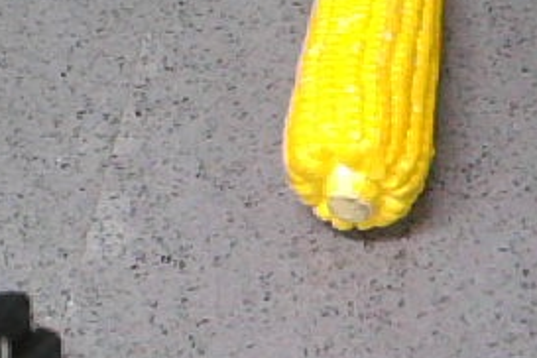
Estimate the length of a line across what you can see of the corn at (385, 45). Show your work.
True size ≈ 4.8 cm
Opposite edges: (306, 40), (439, 49)
Size in pixels = sqrt((439 - 306)^2 + (49 - 40)^2) = 133 px
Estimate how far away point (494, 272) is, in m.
0.324
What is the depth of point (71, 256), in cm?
33.3
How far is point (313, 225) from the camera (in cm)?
33.9
